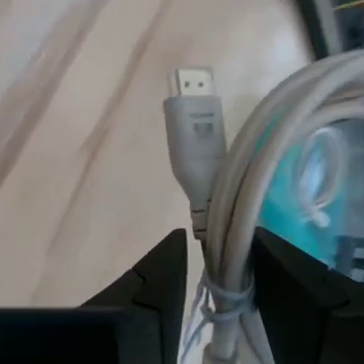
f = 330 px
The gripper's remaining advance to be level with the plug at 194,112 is 0.7 cm.
